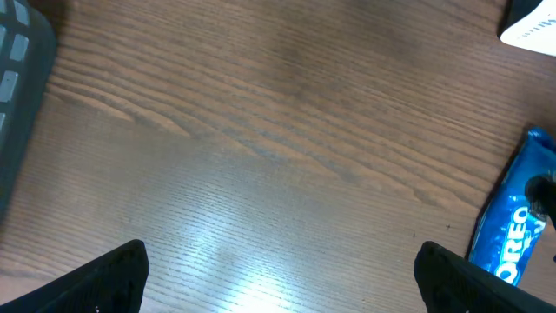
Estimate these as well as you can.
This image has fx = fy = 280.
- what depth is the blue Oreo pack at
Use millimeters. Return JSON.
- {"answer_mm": 287}
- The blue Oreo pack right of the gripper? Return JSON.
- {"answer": true}
